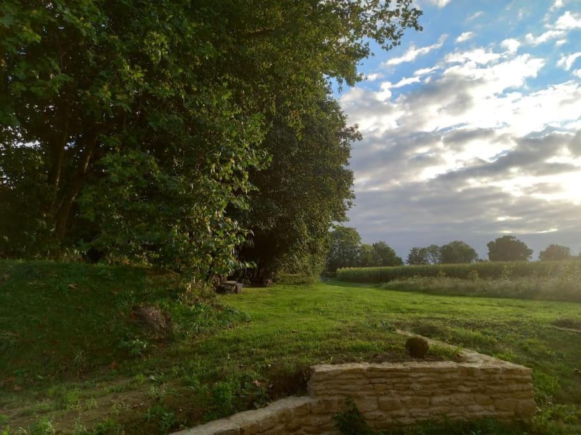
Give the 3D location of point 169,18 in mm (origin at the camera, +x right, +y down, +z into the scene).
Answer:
(-2262, -3726, 6430)

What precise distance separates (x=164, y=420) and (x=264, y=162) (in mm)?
7176

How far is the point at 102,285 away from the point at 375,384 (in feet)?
18.9

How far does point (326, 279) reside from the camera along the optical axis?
49656 millimetres

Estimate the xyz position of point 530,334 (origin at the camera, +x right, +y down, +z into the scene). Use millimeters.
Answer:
(5731, 2797, 8211)

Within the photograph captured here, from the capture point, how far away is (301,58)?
28.4 ft

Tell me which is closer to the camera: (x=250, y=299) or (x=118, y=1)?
(x=118, y=1)

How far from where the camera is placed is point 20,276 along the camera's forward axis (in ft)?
23.2

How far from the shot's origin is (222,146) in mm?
6980

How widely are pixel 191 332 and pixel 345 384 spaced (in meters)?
3.42

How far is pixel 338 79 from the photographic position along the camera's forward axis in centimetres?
971

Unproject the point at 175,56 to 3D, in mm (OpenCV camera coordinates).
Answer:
(-2326, -3251, 6941)

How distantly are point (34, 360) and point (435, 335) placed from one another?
7544 millimetres

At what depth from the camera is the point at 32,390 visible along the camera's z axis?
4.94 metres

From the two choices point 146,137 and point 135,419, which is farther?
point 146,137

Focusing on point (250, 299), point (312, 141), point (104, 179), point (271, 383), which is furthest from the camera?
point (312, 141)

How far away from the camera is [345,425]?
15.6 feet

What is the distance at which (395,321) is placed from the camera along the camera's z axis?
8.41 metres

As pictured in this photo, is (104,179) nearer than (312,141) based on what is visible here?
Yes

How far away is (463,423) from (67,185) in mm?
11678

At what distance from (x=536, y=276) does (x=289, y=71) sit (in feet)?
75.3

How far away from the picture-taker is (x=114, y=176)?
19.1ft

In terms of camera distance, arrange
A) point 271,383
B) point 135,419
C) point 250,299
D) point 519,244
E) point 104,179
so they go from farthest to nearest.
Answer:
1. point 519,244
2. point 250,299
3. point 104,179
4. point 271,383
5. point 135,419
